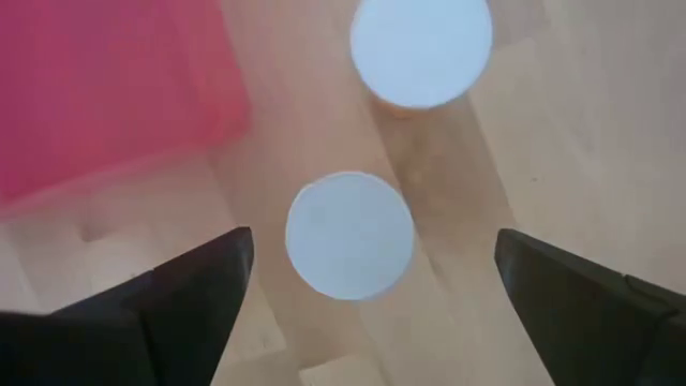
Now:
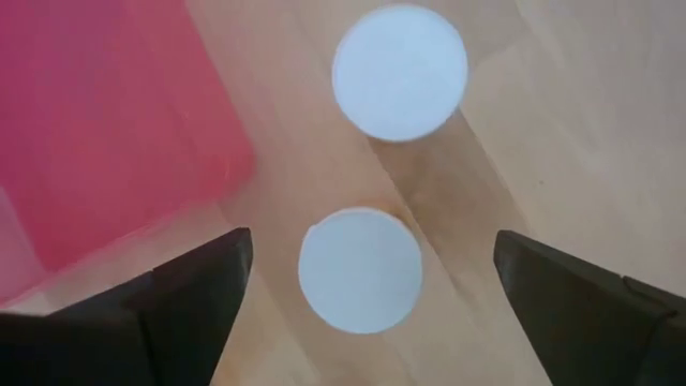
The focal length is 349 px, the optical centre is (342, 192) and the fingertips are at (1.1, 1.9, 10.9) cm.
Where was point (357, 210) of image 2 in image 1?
[357, 174]
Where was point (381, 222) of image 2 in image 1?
[380, 188]
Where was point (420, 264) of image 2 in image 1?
[412, 241]
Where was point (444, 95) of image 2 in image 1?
[465, 68]
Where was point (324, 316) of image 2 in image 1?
[307, 276]
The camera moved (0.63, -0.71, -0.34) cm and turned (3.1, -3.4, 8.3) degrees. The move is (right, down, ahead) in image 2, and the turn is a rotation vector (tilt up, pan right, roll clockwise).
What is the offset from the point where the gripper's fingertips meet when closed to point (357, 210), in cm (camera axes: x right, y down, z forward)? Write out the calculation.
Match in image 1: (357, 174)
Lens distortion: small
Corrected for the turn = (357, 174) rotated by (-3.1, 3.4, -8.3) degrees = (376, 189)
Parallax in y = 189 - 210 = -21 px
Pixels from centre = 189 - 192 = -3 px
Depth = (focal length * move down - pixels from centre * move ahead) / parallax = (349 * (-0.71) - (-3) * (-0.34)) / (-21) = (-247.79 - 1.02) / (-21) = -248.81 / (-21) = 11.8 cm
Right of the camera = (x - centre x) * depth / focal length = (357 - 342) * 11.8 / 349 = 0.5 cm
Down from the camera = (y - centre y) * depth / focal length = (210 - 192) * 11.8 / 349 = 0.6 cm
Offset = (right, down, depth) - fingertips = (0.5, 0.6, 11.8) - (1.1, 1.9, 10.9) = (-0.6, -1.3, 0.9) cm
Would the fingertips close on that exact spot? maybe
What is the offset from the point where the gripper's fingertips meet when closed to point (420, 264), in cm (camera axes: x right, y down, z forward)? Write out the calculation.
Match in image 1: (412, 241)
Lens distortion: small
Corrected for the turn = (412, 241) rotated by (-3.1, 3.4, -8.3) degrees = (442, 249)
Parallax in x = 442 - 420 = 22 px
Pixels from centre = 442 - 342 = 100 px
Depth = (focal length * move right - pixels from centre * move ahead) / parallax = (349 * 0.63 - 100 * (-0.34)) / 22 = (219.87 - (-34)) / 22 = 253.87 / 22 = 11.5 cm
Right of the camera = (x - centre x) * depth / focal length = (420 - 342) * 11.5 / 349 = 2.6 cm
Down from the camera = (y - centre y) * depth / focal length = (264 - 192) * 11.5 / 349 = 2.4 cm
Offset = (right, down, depth) - fingertips = (2.6, 2.4, 11.5) - (1.1, 1.9, 10.9) = (1.5, 0.5, 0.6) cm
Would the fingertips close on that exact spot? yes
